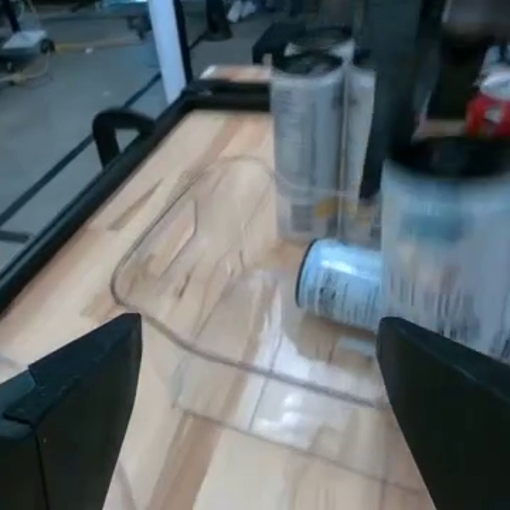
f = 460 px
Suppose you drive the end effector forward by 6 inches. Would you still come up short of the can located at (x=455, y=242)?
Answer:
No.
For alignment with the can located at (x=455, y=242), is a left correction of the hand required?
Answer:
No.
